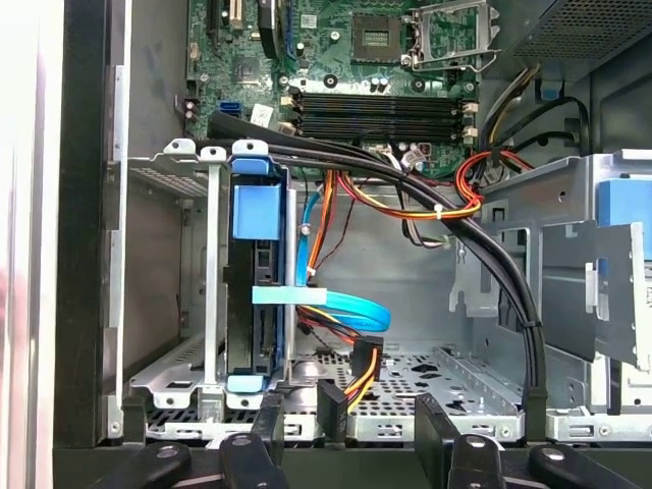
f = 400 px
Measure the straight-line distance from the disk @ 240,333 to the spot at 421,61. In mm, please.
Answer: 270
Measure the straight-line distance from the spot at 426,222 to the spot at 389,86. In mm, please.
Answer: 120
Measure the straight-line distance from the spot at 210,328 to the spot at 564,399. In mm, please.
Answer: 191
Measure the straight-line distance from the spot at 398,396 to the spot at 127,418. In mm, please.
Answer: 147
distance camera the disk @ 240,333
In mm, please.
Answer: 198
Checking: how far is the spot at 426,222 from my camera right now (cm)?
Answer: 34.8
